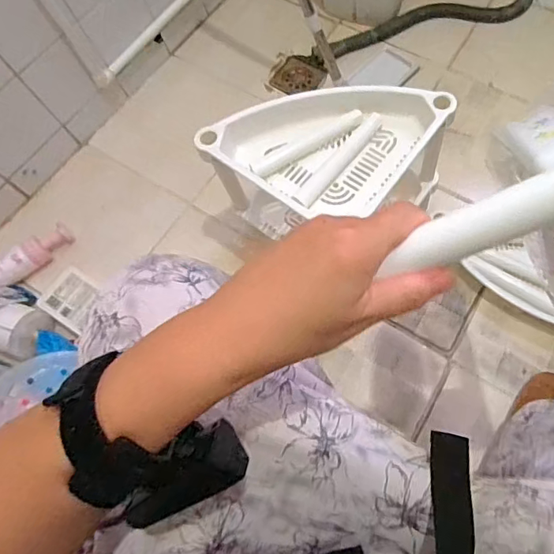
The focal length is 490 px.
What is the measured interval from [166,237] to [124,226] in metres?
0.098

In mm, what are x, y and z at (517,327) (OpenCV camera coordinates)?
(449, 93, 872)

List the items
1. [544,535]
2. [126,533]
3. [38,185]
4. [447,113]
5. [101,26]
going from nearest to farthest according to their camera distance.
1. [544,535]
2. [126,533]
3. [447,113]
4. [101,26]
5. [38,185]

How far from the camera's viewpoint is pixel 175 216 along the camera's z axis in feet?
3.481

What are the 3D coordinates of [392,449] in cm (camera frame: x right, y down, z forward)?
(9.3, 13.2, 39.2)

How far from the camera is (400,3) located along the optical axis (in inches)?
45.25

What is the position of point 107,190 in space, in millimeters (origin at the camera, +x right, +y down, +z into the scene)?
(-360, -195, 1102)

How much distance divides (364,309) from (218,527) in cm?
23.7

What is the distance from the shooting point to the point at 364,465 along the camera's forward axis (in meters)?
0.381

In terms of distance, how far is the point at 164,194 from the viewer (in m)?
1.074

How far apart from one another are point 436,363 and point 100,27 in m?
0.948

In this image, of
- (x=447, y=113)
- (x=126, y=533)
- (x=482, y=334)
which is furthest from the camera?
(x=482, y=334)

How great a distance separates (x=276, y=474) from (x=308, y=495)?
1.13 inches

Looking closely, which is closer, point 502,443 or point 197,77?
point 502,443

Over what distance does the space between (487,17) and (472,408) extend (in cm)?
96.0

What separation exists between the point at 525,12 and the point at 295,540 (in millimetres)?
1296

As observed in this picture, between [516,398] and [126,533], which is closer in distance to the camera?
[126,533]

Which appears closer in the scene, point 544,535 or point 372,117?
point 544,535

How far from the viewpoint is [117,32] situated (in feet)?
3.443

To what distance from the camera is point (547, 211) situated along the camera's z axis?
227 millimetres

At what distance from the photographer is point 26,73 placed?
0.955 metres

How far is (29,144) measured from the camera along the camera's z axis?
41.41 inches

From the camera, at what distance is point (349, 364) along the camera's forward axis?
91.2 cm
